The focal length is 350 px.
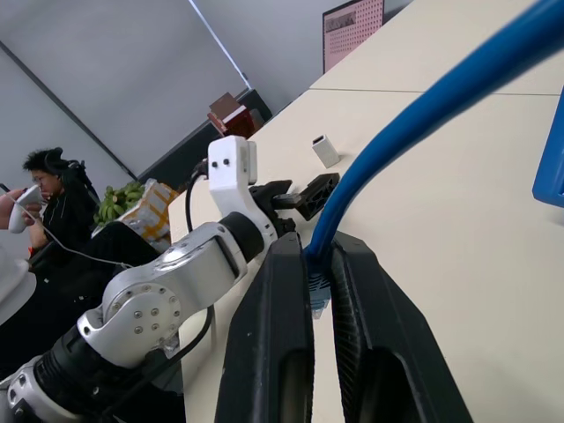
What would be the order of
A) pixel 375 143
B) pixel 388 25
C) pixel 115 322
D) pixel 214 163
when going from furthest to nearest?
pixel 388 25, pixel 214 163, pixel 115 322, pixel 375 143

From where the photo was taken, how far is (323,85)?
634mm

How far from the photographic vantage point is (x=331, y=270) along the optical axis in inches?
3.36

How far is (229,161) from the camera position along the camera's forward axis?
1.027ft

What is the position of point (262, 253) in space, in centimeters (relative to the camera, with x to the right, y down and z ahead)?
(-1.4, 3.8, 31.9)

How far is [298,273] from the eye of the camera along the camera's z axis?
73 mm

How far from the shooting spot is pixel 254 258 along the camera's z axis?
0.315m

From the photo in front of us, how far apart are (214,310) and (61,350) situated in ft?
0.413

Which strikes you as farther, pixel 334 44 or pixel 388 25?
pixel 334 44

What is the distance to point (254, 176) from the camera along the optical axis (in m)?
0.324

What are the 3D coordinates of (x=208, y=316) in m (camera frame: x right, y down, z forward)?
(-0.063, 0.096, 0.318)

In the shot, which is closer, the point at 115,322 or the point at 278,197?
the point at 115,322

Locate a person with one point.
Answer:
(43, 193)

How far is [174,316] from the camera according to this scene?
10.38 inches

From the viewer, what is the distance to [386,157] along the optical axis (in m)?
0.063

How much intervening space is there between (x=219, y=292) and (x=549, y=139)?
240 mm

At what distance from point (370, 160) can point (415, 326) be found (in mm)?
31
